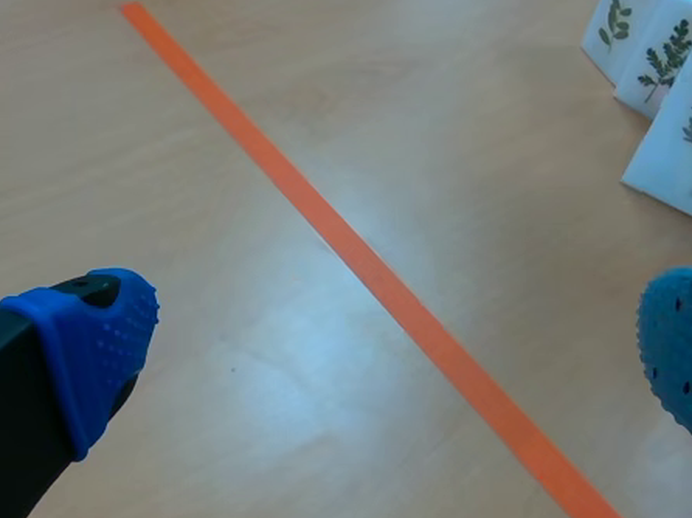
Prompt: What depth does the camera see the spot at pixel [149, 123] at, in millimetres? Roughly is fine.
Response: roughly 423 mm

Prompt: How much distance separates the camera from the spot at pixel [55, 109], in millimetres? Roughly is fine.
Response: roughly 426 mm

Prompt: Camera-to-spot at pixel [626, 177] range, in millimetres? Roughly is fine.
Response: roughly 412 mm

